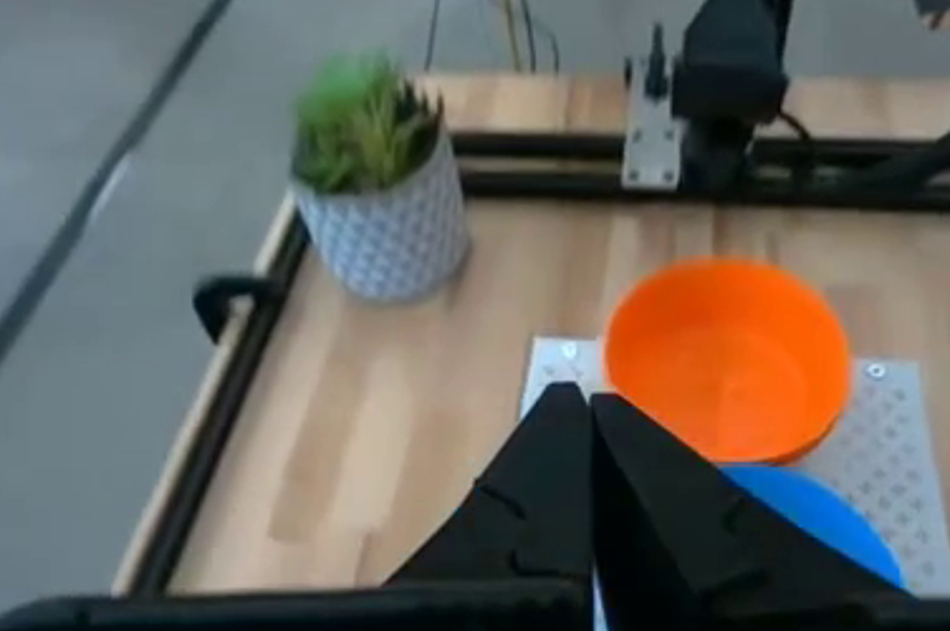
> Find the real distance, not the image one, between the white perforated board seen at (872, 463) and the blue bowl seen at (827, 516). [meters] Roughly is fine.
0.09 meters
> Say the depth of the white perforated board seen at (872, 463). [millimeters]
419 millimeters
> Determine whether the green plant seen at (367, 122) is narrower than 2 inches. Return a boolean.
False
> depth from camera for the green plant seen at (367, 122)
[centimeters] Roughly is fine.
59 centimeters
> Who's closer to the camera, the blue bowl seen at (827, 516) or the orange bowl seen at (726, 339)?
The blue bowl
